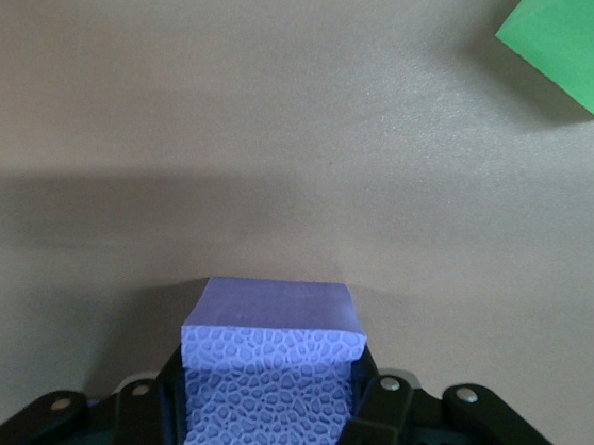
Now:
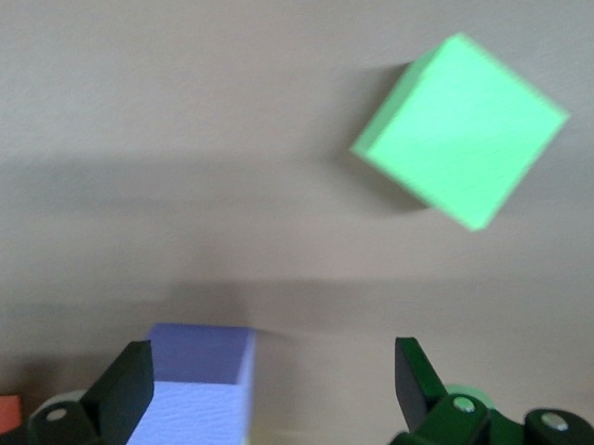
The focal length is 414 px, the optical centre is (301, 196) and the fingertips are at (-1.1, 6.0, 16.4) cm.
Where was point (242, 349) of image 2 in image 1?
[343, 300]
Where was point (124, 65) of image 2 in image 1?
out of view
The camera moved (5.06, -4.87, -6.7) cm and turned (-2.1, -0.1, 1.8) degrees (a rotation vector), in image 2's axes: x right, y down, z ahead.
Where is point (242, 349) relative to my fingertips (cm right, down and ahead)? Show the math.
Match in image 1: (343, 300)
Lens distortion: small
Without the rotation = (343, 300) rotated by (2.1, 0.1, -1.8) degrees = (346, 283)
Shift in x = 346 − 242 = 104 px
Pixels from centre = 346 − 301 = 45 px
Depth = (focal length × move right − pixels from centre × move ahead) ÷ shift = (414 × 5.06 − 45 × (-6.7)) ÷ 104 = (2094.84 − (-301.5)) ÷ 104 = 2396.34 ÷ 104 = 23.0 cm
Right of the camera = (x − centre x) × depth ÷ focal length = (242 − 301) × 23.0 ÷ 414 = -3.3 cm
Down from the camera = (y − centre y) × depth ÷ focal length = (349 − 196) × 23.0 ÷ 414 = 8.5 cm
Offset = (right, down, depth) − fingertips = (-3.3, 8.5, 23.0) − (-1.1, 6.0, 16.4) = (-2.2, 2.5, 6.6) cm
Between the fingers? no
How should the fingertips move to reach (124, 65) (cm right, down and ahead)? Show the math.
Match in image 1: out of view, so can't triangulate
Estimated depth ≈ 22.7 cm
Right of the camera ≈ -9.8 cm
Down from the camera ≈ -7.3 cm
Offset = (right, down, depth) − fingertips = (-9.8, -7.3, 22.7) − (-1.1, 6.0, 16.4) = (-8.7, -13.3, 6.3) cm
Between the fingers? no
